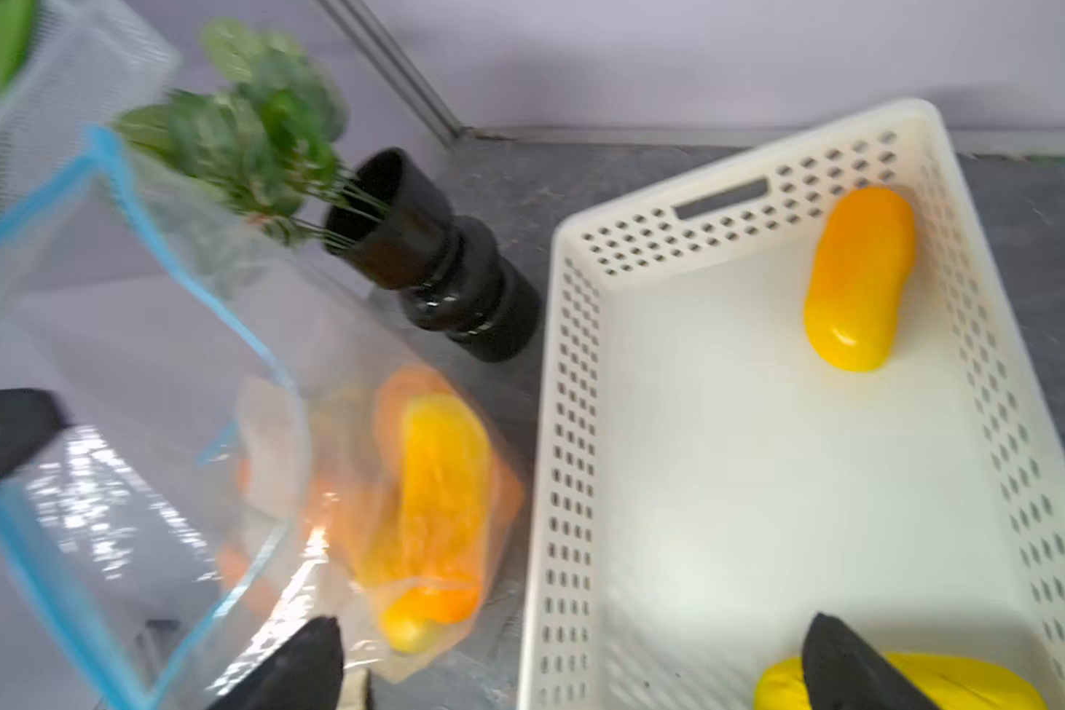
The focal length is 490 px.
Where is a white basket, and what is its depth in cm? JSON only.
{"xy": [568, 400], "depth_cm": 35.5}
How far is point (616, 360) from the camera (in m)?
0.41
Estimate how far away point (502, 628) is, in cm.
37.8
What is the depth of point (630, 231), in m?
0.38
